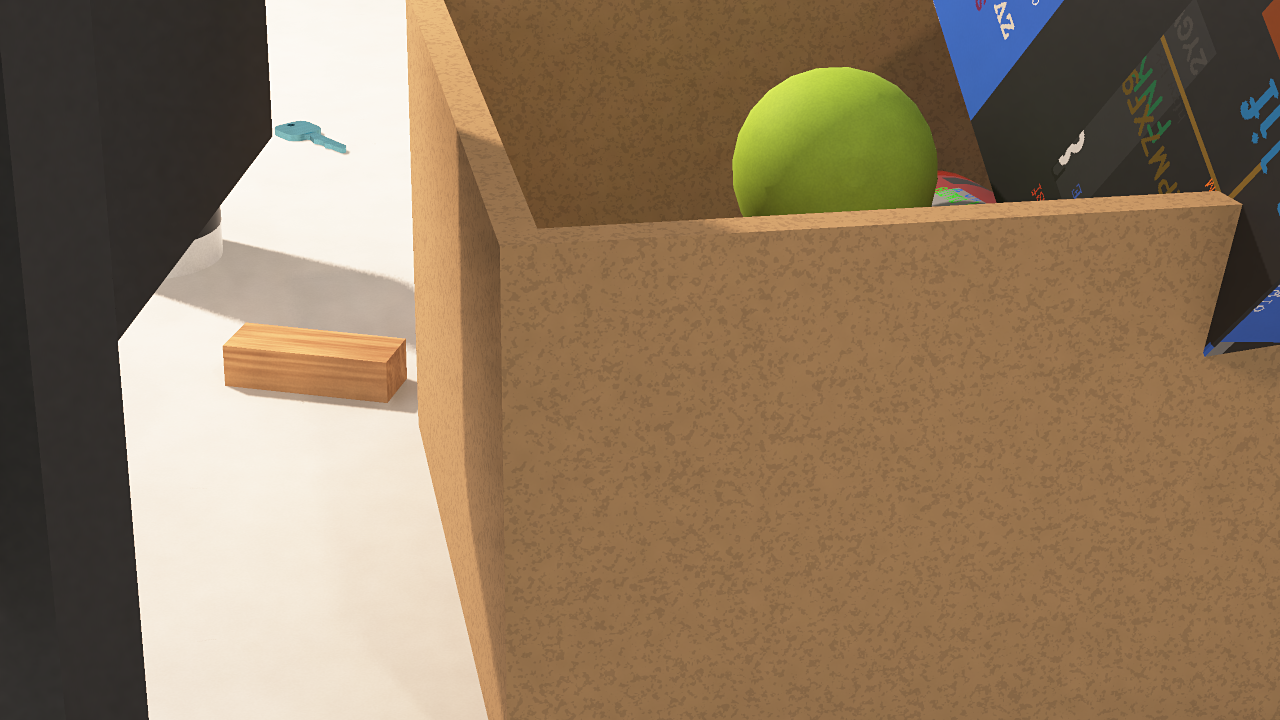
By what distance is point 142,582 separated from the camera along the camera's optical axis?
0.827 m

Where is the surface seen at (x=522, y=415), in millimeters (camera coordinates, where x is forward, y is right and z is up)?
(661, -31, -15)

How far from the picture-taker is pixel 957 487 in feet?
2.277

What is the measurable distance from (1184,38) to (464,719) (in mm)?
291

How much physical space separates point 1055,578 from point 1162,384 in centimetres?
6.5

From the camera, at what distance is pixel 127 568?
0.574 meters

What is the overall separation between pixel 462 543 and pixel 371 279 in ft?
0.998

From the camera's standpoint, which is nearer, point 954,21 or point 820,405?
point 820,405

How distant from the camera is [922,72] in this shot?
91.1cm

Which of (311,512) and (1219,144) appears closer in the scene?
(1219,144)

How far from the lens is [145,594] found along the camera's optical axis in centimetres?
82.0

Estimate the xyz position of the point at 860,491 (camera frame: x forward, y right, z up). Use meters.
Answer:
(0.689, 0.061, -0.036)

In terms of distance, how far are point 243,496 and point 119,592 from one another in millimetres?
319

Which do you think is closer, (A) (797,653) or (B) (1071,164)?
(A) (797,653)

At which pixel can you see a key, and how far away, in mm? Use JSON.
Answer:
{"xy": [307, 133], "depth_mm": 1253}

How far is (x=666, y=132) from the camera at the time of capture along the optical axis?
35.53 inches

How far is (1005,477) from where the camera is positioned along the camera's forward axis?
69.5 centimetres

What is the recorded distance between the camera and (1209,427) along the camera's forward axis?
701 millimetres
